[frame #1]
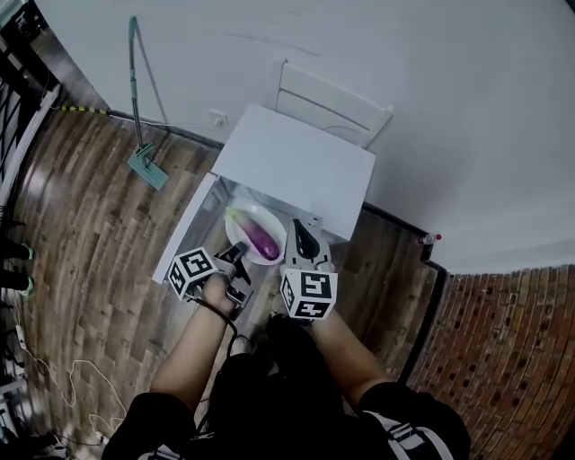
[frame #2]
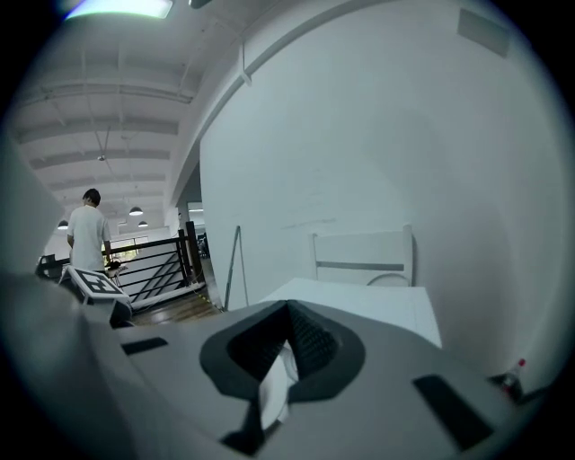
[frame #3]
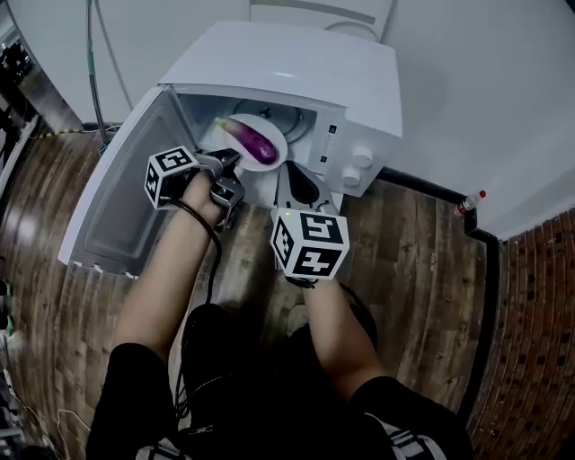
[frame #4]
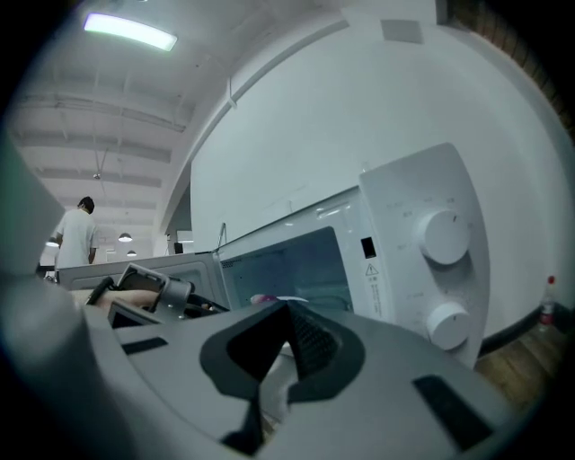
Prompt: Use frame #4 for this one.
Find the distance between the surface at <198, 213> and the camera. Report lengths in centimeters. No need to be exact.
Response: ~122 cm.

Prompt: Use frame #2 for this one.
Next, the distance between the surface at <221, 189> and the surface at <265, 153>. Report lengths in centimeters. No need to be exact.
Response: ~55 cm.

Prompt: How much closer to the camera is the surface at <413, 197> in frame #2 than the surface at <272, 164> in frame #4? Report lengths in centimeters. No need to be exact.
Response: 35 cm.

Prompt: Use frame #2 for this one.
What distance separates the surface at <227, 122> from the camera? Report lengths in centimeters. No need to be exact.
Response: ~89 cm.

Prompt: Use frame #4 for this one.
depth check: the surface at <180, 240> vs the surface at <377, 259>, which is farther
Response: The surface at <180, 240>.

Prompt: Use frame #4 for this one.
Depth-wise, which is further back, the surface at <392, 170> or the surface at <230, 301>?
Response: The surface at <230, 301>.

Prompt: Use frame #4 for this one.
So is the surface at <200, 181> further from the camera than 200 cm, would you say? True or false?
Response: False.

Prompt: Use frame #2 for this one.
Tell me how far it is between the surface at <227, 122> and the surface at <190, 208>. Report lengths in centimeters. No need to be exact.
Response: ~450 cm.

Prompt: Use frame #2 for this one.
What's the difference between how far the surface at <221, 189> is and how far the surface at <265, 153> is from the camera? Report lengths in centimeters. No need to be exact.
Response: ~35 cm.

